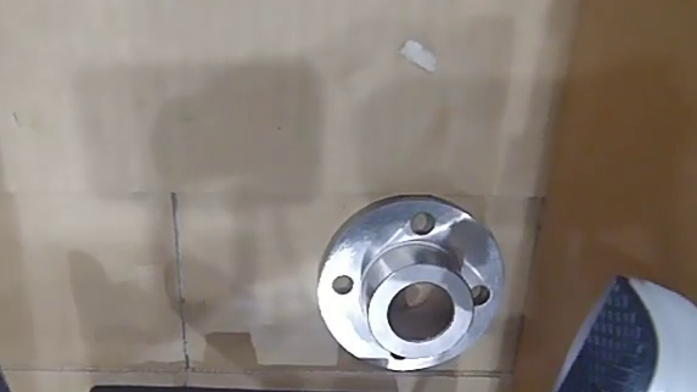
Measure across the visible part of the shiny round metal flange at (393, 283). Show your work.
Physical span ≈ 5.6 cm
Opposite edges: (319, 283), (502, 283)
Span in the image = 502 - 319 = 183 px
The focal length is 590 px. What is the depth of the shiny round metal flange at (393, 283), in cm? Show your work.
Distance from the camera = focal length × physical span / span in the image = 590 × 5.6 / 183 = 18.1 cm
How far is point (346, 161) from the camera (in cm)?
17.5
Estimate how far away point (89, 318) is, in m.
0.19
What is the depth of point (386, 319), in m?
0.17
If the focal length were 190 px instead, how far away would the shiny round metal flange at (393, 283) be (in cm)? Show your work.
Distance from the camera = focal length × physical span / span in the image = 190 × 5.6 / 183 = 5.8 cm
